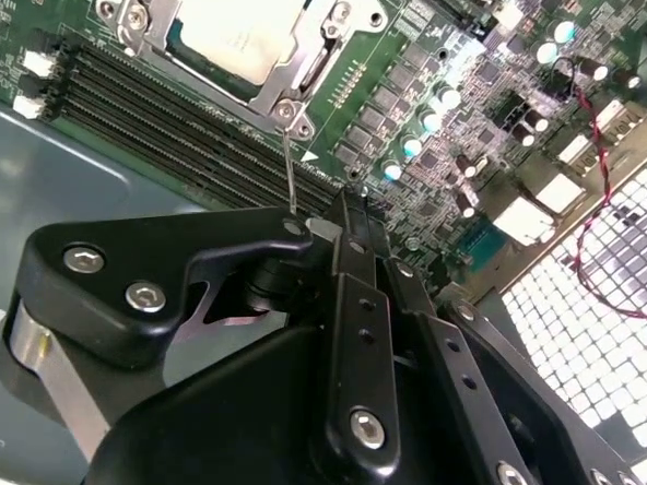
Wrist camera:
What's the depth to the point at (x=177, y=208)?
about 215 mm
What's the depth to the motherboard seen at (x=445, y=149)?
about 206 mm
What's the depth to the locking lever seen at (x=290, y=172)?
about 206 mm
What's the depth to the cpu cover seen at (x=321, y=56)?
about 180 mm
What's the depth to the point at (x=242, y=25)?
about 171 mm
What's the depth to the point at (x=165, y=91)?
about 191 mm
How long would a straight line from the point at (x=312, y=204) to the locking lever seen at (x=290, y=172) be?
about 23 mm
